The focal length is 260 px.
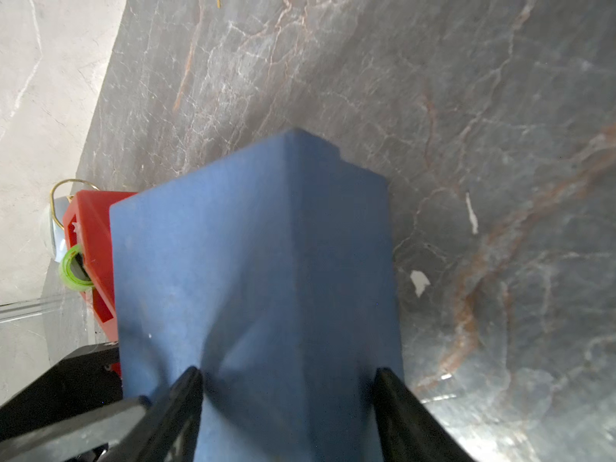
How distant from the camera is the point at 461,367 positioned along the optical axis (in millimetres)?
114

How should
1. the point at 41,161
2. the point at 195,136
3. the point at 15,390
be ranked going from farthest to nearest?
1. the point at 15,390
2. the point at 41,161
3. the point at 195,136

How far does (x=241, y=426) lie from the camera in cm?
7.8

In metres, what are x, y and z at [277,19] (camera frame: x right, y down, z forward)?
(-0.020, -0.124, 0.161)

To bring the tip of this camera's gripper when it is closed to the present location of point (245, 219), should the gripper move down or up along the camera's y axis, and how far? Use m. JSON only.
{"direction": "up", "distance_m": 0.054}

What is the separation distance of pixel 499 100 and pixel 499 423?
0.384 feet

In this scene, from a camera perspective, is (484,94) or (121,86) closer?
(484,94)

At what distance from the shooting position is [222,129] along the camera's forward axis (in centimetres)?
19.4

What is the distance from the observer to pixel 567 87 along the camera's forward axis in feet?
0.309

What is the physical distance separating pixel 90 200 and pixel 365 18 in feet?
0.763

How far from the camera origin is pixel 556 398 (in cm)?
9.8

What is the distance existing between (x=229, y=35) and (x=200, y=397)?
0.213m

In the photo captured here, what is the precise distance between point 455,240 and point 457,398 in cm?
6.3

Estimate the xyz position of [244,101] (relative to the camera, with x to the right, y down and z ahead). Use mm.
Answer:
(-46, -85, 180)

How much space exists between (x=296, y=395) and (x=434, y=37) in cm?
13.8

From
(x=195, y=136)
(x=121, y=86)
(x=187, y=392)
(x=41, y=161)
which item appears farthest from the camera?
(x=41, y=161)

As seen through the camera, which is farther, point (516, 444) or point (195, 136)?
point (195, 136)

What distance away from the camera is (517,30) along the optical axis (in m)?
0.100

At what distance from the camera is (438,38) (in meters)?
0.114

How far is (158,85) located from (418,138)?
0.834 ft

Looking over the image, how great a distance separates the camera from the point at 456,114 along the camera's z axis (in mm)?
111

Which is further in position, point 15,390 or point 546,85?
point 15,390

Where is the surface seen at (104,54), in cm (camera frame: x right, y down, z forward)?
(-27.1, -21.9, 32.3)

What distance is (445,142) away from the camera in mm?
114

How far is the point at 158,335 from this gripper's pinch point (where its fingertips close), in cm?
6.0

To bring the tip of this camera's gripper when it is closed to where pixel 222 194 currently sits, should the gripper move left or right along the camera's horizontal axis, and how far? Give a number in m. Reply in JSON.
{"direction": "left", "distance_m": 0.020}

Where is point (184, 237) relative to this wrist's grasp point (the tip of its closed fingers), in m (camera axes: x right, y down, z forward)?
(-0.040, -0.048, 0.003)
